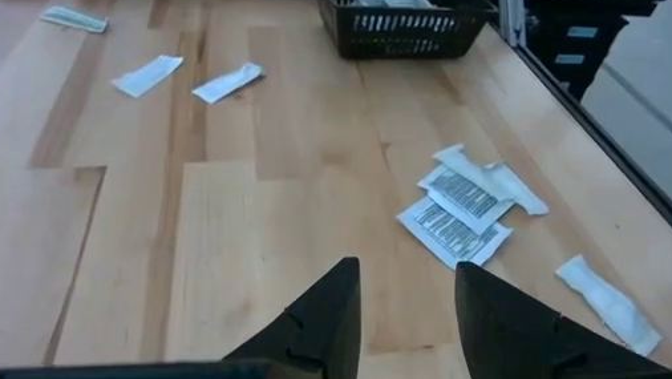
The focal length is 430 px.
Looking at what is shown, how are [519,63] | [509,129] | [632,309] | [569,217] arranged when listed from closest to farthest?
1. [632,309]
2. [569,217]
3. [509,129]
4. [519,63]

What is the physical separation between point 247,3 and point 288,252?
32.5cm

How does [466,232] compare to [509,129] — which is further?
[509,129]

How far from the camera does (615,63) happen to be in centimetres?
226.9

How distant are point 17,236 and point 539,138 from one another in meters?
0.35

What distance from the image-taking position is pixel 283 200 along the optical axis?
264 mm

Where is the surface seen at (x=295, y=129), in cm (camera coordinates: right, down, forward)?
(-2.8, -4.3, 31.4)

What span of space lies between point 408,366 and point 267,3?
1.317 feet

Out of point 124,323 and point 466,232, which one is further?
point 466,232

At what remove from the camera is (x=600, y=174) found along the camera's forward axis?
0.31m

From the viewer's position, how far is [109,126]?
0.30 m

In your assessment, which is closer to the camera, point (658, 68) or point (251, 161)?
point (251, 161)

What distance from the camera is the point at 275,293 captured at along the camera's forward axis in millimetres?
217

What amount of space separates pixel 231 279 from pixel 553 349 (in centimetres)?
18.3

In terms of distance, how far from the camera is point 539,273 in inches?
9.33

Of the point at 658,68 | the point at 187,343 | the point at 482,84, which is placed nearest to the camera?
the point at 187,343

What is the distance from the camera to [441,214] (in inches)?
10.29

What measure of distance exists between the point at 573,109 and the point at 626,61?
247.0 cm

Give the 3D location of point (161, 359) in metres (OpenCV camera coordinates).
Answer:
(-0.075, 0.074, 0.190)

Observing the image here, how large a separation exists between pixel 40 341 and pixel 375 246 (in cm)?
16.0

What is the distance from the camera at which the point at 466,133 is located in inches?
13.00

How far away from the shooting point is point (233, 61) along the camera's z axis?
1.222 ft

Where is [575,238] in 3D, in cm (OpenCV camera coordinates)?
(15.2, 3.1, 25.9)
